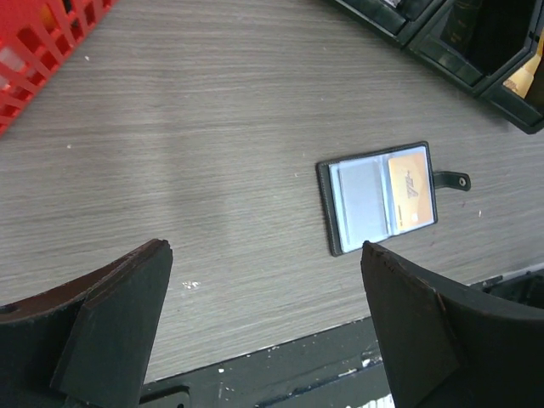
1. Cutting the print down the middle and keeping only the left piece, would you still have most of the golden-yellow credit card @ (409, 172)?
no
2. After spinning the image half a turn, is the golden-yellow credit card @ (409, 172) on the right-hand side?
no
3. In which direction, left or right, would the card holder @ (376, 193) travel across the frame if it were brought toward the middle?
left
